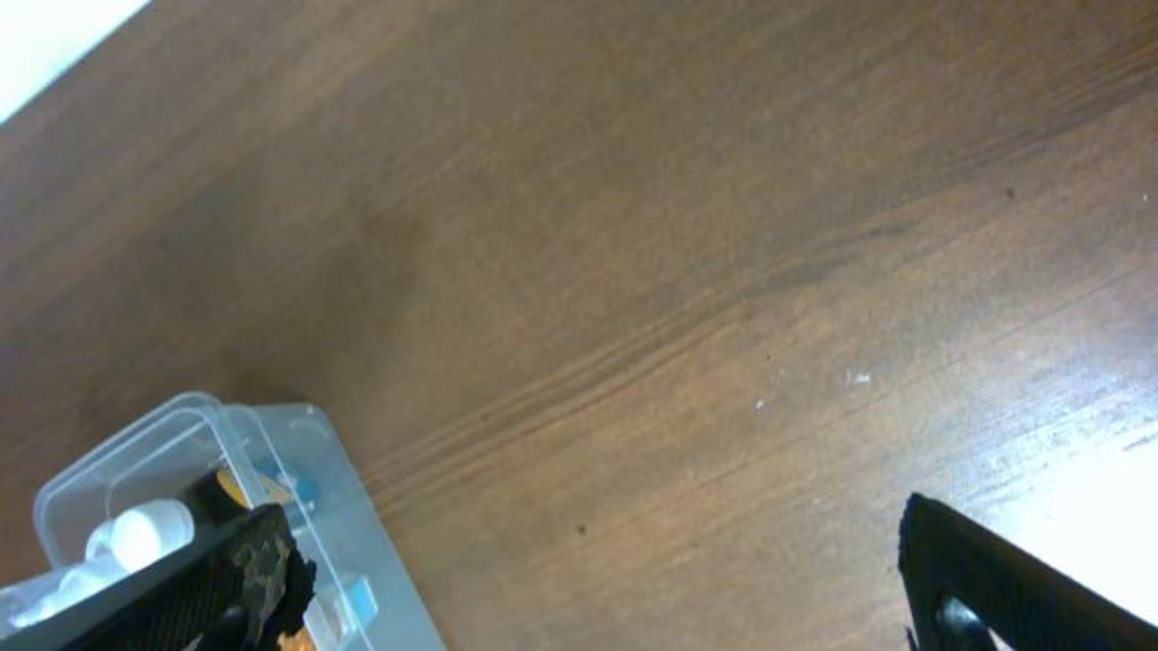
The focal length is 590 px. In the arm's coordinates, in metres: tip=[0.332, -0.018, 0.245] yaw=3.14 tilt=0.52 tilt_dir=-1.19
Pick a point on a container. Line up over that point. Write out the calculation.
Container: pixel (275, 443)
Going straight down, the gripper lands at: (666, 403)
Gap right in the image ≈ -0.211 m
Gap up in the image ≈ -0.022 m
Image right, in the arm's axes = (cos(yaw), sin(yaw)) = (cos(3.14), sin(3.14)) = (-1.000, 0.002)
Image up, in the arm's axes = (-sin(yaw), cos(yaw)) = (-0.002, -1.000)
Move = gap right · image right + gap up · image up = -0.211 · (-1.000, 0.002) + (-0.022) · (-0.002, -1.000) = (0.211, 0.022) m
Target = tip + move = (0.332, -0.018) + (0.211, 0.022) = (0.543, 0.004) m
Distance to move = √(0.211² + 0.022²) = 0.212 m
Lined up before moving (within 0.02 m)? 0.212 ≥ 0.02, so no
